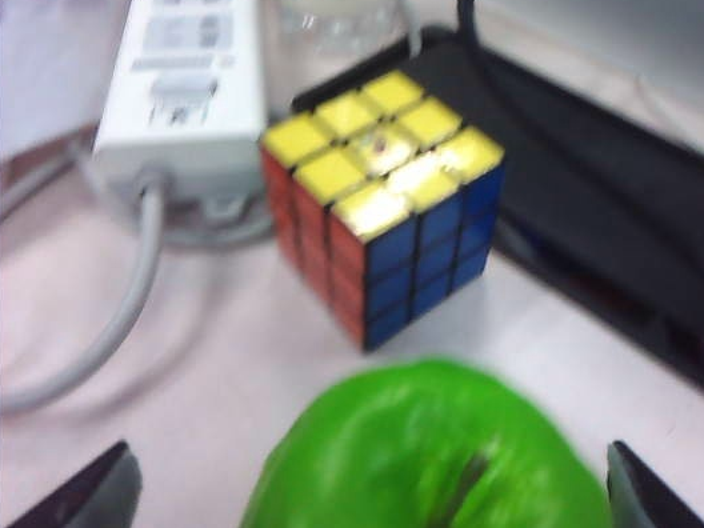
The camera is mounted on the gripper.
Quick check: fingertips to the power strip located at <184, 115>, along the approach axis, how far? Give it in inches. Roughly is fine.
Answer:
5 in.
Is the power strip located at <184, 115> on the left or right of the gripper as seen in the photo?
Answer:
Left.
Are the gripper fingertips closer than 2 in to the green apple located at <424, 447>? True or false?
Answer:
True.
